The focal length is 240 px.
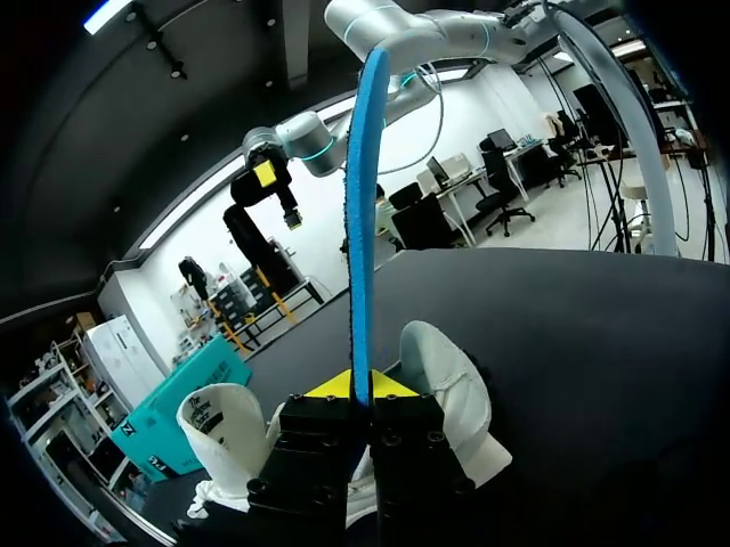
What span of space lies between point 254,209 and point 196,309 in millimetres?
1685

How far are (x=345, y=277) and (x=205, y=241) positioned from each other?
2.06 metres

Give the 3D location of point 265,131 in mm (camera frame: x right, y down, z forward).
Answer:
(-222, -343, 450)

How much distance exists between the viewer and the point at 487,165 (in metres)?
2.54

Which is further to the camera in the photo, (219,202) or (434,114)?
(434,114)

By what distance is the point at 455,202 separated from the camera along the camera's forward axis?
9.505ft

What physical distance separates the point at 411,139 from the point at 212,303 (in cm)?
356.6

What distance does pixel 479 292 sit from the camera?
0.35m

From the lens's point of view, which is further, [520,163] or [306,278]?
[520,163]

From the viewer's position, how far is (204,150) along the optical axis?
235.1 centimetres

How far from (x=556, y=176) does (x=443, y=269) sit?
4.19 metres

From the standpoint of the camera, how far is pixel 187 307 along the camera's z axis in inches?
113.16

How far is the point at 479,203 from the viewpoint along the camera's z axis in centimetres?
260.4

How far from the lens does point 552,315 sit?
0.20 meters

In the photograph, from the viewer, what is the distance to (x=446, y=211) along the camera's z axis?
3.09m

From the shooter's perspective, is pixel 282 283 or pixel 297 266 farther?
pixel 297 266

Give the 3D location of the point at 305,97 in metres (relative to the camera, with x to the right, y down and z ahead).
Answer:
(-0.766, -2.489, 2.532)

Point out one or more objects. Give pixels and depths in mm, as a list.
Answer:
- blue insole [362,228]: 78 mm
